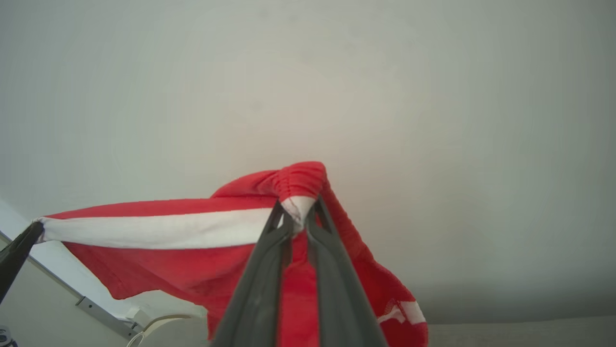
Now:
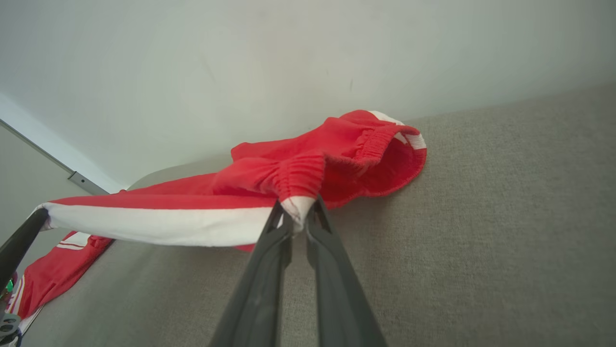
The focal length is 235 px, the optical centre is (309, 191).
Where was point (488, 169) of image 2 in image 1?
out of view
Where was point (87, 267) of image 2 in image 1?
out of view
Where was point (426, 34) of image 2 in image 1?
[420, 252]
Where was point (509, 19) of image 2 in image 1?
[491, 252]
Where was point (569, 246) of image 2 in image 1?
out of view
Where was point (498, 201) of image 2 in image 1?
out of view
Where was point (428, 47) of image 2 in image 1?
[422, 260]
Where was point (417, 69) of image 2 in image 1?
[413, 271]
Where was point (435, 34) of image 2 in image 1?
[428, 254]
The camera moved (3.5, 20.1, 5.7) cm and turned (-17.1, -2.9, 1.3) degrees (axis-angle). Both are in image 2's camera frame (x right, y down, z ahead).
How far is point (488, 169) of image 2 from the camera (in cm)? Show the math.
In image 1: out of view, so can't triangulate
Depth by eye ≈ 15.0 cm
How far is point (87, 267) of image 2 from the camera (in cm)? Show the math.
In image 1: out of view, so can't triangulate
Depth by eye ≈ 34.2 cm
